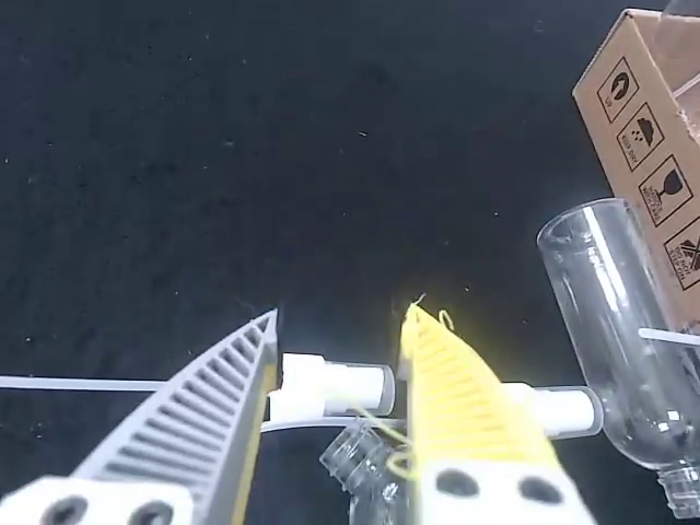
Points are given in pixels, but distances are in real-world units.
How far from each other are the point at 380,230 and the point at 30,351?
190mm

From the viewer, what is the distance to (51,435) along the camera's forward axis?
223 millimetres

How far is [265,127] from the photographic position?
33.3 cm

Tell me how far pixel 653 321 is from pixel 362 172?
0.178 m

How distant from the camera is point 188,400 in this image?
99 mm

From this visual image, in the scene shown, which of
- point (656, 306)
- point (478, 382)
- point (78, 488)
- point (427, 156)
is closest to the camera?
point (78, 488)

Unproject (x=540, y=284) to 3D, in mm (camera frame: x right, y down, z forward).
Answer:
(115, 15, 287)

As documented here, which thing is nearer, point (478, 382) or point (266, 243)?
point (478, 382)

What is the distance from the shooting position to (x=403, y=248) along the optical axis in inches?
11.32

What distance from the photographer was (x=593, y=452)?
0.252 metres

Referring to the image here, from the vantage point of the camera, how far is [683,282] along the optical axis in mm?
265

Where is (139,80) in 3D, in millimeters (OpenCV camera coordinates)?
(-139, -124, 348)

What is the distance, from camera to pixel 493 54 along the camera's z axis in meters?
0.399

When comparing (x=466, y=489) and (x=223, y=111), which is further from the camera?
(x=223, y=111)

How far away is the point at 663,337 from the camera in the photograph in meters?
0.221

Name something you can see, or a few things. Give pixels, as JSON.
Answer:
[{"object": "uncapped bottle", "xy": [623, 350]}]

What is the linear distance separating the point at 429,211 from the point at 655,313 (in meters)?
0.129

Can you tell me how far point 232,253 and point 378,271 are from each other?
8.2cm
